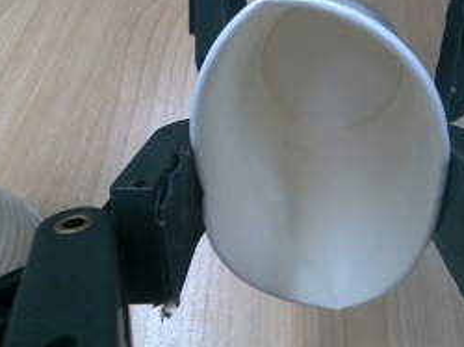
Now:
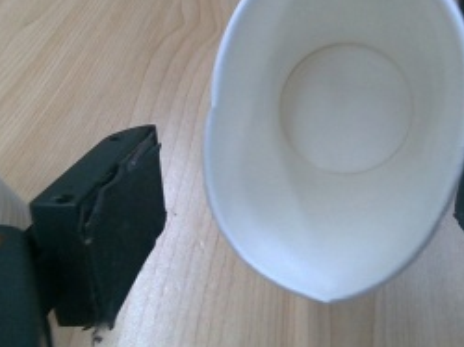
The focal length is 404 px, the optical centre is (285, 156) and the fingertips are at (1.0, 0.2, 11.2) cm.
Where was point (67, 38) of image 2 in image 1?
[44, 22]
